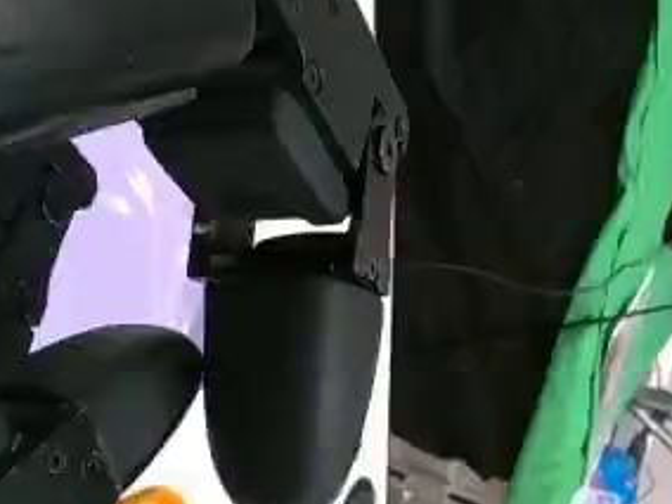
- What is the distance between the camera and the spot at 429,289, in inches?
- About 42.9in
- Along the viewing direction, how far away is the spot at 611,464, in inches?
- About 59.8in
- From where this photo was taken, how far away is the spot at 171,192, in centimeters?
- About 44.8cm
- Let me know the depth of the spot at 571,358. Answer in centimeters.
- About 104.0cm
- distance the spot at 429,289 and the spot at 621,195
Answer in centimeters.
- About 24.6cm
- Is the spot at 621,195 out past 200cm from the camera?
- No
